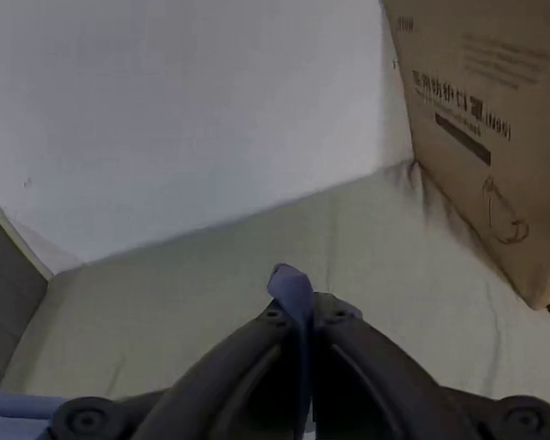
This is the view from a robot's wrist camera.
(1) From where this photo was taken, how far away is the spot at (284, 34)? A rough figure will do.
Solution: 65 centimeters.
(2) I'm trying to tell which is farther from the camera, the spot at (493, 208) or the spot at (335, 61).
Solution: The spot at (335, 61).
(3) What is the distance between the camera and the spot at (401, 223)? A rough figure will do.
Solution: 69 centimeters.
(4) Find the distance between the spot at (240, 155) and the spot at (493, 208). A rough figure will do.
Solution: 65 centimeters.
